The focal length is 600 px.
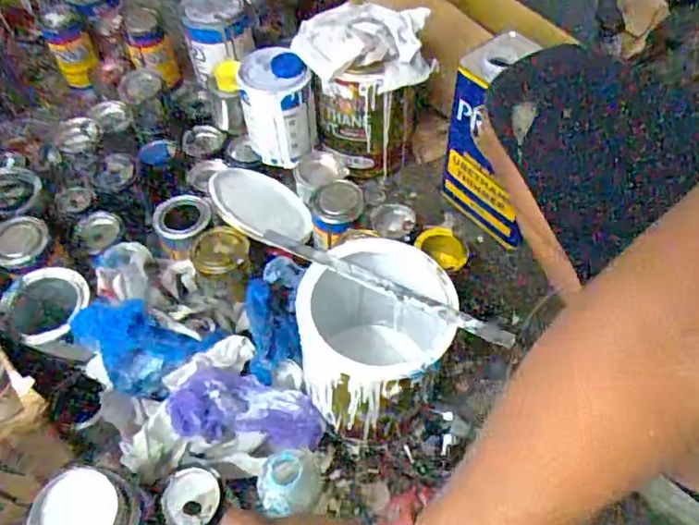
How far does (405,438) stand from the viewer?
0.739 metres

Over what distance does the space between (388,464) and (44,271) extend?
1.576 feet

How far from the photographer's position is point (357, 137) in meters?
0.902

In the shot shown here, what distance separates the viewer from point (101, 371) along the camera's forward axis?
70.8 cm

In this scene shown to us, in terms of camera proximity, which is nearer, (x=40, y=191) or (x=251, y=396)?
(x=251, y=396)

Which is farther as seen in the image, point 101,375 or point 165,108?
point 165,108

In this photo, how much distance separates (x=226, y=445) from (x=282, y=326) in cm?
16.5

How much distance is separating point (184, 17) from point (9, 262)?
433mm

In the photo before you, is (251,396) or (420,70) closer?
(251,396)

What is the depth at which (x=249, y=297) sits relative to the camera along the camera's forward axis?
2.492 feet

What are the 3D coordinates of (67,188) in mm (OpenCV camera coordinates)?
(-403, -106, 855)

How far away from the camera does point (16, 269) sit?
73.9 centimetres

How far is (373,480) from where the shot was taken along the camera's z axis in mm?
715

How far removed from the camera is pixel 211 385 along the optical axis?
70.6 cm

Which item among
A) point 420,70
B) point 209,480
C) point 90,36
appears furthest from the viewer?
point 90,36

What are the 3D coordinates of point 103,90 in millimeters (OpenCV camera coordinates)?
(-434, -304, 1054)

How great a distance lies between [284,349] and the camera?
777 millimetres

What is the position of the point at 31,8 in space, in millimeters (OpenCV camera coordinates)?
(-558, -446, 1052)

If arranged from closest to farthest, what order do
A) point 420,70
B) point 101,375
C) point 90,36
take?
point 101,375
point 420,70
point 90,36

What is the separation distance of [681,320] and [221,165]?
28.84 inches

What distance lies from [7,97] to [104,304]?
0.575 meters

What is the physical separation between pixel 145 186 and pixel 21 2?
0.474m

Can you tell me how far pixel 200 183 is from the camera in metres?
0.900
